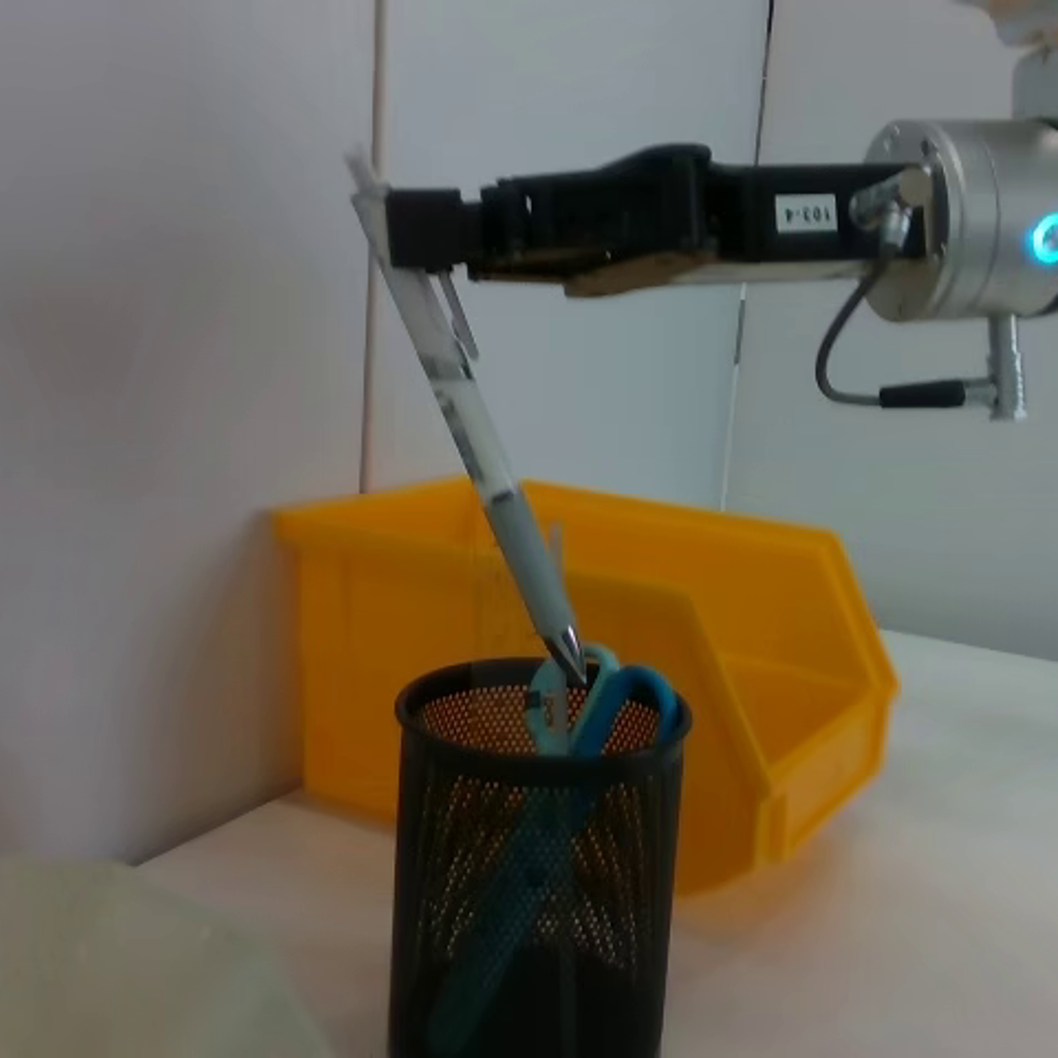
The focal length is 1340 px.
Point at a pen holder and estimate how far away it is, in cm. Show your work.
Location: (534, 860)
Endpoints: (398, 856), (673, 864)
Size in pixels = sqrt((673 - 398)^2 + (864 - 856)^2) = 275 px
Physical size: about 7.5 cm
Depth = focal length * physical size / size in pixels = 1340 * 7.5 / 275 = 36.5 cm
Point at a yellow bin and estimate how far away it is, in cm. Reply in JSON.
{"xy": [746, 607], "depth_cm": 57.5}
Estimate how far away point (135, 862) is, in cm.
49.3
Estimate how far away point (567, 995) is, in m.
0.356
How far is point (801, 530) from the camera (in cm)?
56.2
